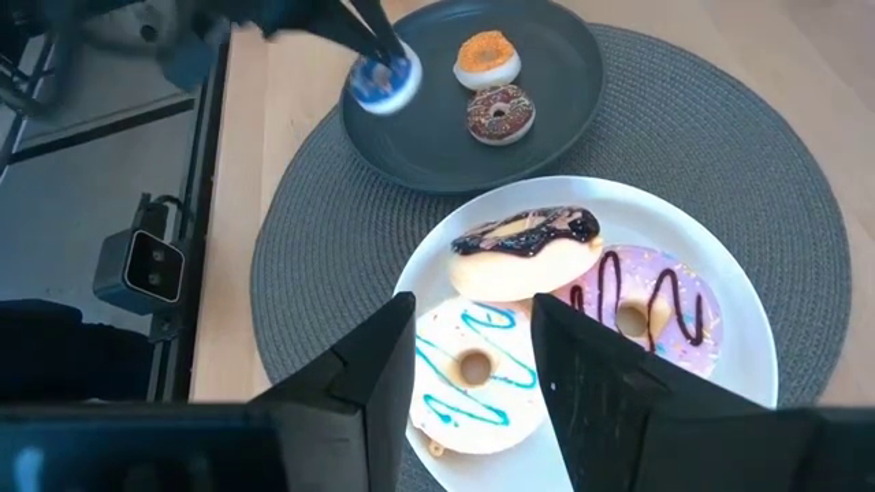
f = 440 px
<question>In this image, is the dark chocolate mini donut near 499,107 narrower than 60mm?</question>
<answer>yes</answer>
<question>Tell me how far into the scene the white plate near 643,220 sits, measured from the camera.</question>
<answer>roughly 260mm</answer>
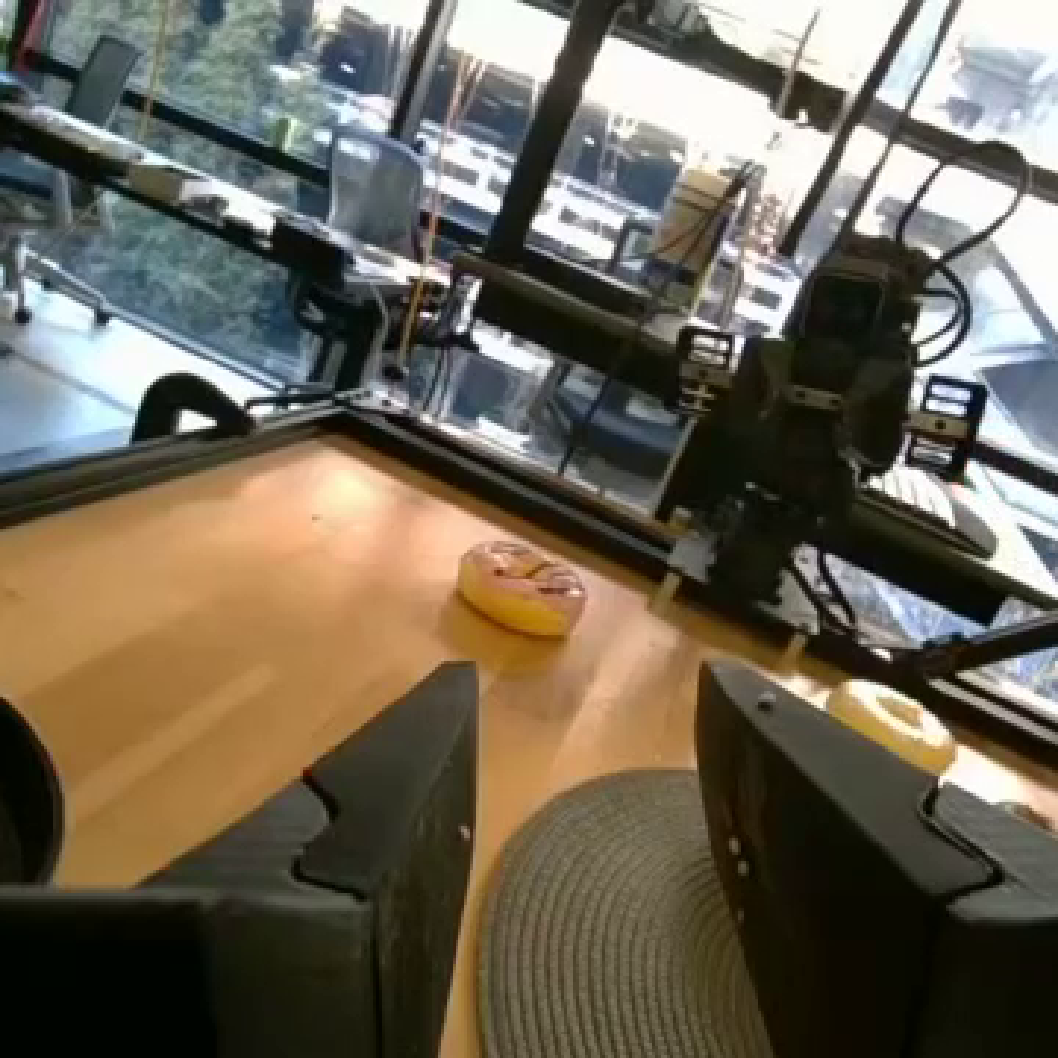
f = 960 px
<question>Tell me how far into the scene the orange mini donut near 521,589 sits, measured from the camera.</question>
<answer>roughly 590mm</answer>
